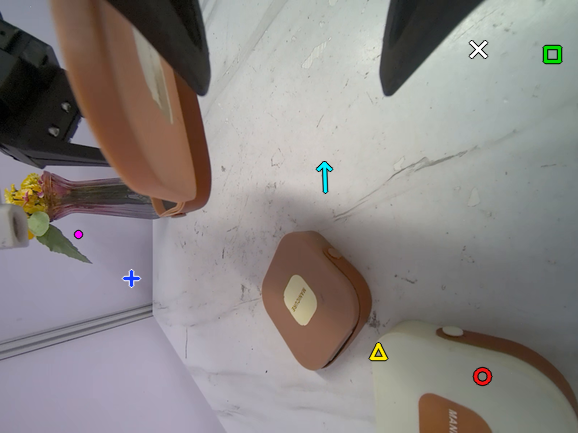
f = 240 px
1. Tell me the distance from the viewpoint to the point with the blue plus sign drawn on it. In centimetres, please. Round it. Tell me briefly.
Roughly 75 centimeters.
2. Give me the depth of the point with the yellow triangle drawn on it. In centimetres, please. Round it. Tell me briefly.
It's about 18 centimeters away.
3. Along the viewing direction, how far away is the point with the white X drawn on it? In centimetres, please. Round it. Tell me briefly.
Somewhere near 15 centimeters.
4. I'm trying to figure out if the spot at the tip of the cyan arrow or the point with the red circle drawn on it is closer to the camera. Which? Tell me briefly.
It looks like the point with the red circle drawn on it is nearer.
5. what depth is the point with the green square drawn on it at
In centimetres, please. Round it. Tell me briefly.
Around 13 centimeters.
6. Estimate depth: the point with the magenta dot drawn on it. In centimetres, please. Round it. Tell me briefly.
Estimated at 67 centimeters.
